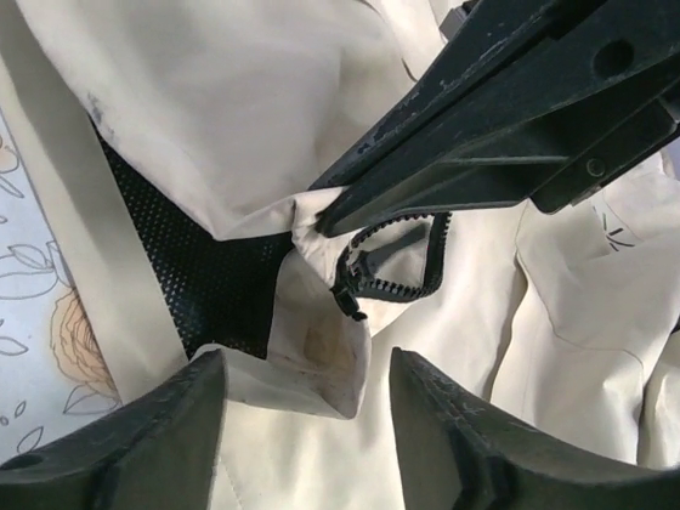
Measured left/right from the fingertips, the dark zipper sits 15 mm to the right.
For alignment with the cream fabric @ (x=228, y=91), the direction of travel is left.
